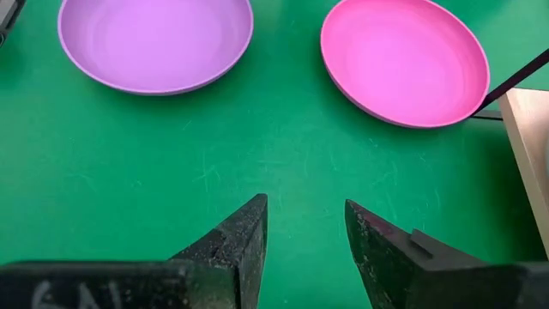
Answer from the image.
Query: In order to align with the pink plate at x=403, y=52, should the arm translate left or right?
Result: Should be right.
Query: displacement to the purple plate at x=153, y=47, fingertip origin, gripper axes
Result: That's 143 mm to the left, 60 mm up and 222 mm forward.
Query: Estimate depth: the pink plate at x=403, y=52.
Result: 335 mm or so.
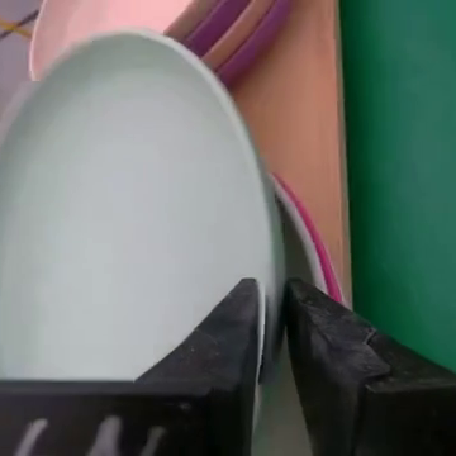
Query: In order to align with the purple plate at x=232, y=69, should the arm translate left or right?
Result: Should be left.
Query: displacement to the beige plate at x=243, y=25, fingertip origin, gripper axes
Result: That's 8 mm to the left, 82 mm up and 124 mm forward.
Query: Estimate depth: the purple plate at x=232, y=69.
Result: 210 mm or so.
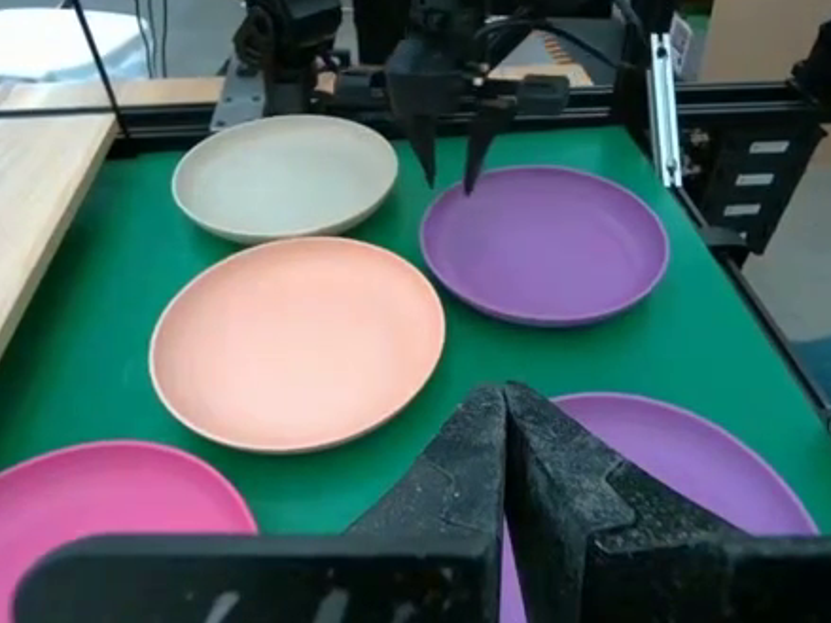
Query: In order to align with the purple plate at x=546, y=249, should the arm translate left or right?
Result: Should be right.
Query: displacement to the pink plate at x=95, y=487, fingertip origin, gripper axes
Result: That's 211 mm to the left, 159 mm down and 197 mm forward.
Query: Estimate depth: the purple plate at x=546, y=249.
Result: 512 mm or so.
